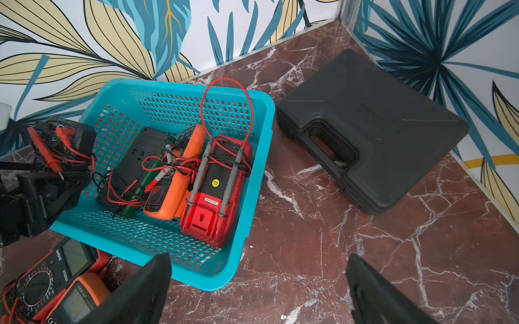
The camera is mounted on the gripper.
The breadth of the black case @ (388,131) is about 22.6 centimetres.
